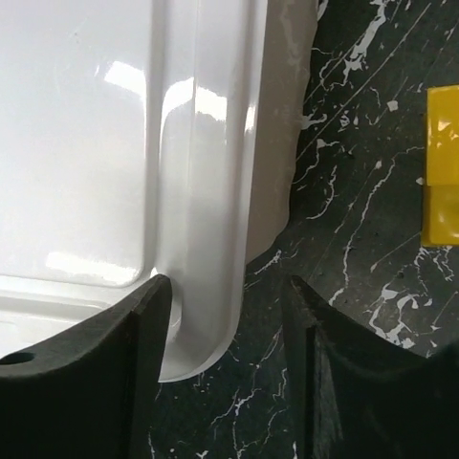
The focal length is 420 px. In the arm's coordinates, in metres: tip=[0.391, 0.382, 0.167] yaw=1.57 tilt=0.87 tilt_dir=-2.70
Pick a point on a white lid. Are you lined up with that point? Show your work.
White lid: pixel (119, 88)
Spot straight below the gripper: (223, 282)
Offset right in the picture ≈ -0.031 m
Offset up in the picture ≈ 0.068 m
Picture right, in the arm's axes = (cos(yaw), sin(yaw)) = (cos(1.57), sin(1.57)) = (0.001, 1.000)
Picture up, in the arm's axes = (-sin(yaw), cos(yaw)) = (-1.000, 0.001)
Move = offset right × picture right + offset up × picture up = -0.031 × (0.001, 1.000) + 0.068 × (-1.000, 0.001) = (-0.068, -0.031) m
Goal = tip + move = (0.391, 0.382) + (-0.068, -0.031) = (0.323, 0.351) m
Distance to move = √((-0.068)² + (-0.031)²) = 0.075 m
Lined up (within 0.02 m)? 0.075 ≥ 0.02, so no
